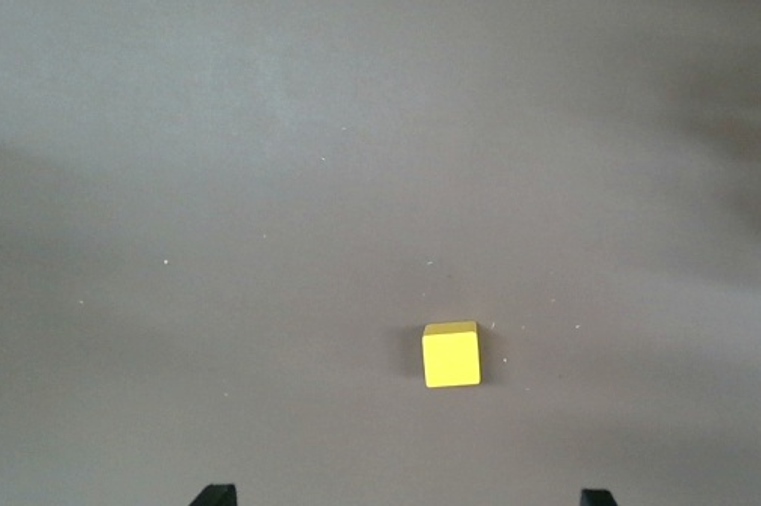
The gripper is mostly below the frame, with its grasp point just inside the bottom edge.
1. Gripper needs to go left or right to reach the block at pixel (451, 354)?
right
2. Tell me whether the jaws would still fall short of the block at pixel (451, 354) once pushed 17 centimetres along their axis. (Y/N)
Y
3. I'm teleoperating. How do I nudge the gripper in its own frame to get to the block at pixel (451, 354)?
right by 1.3 centimetres, then down by 3.9 centimetres, then forward by 36.0 centimetres
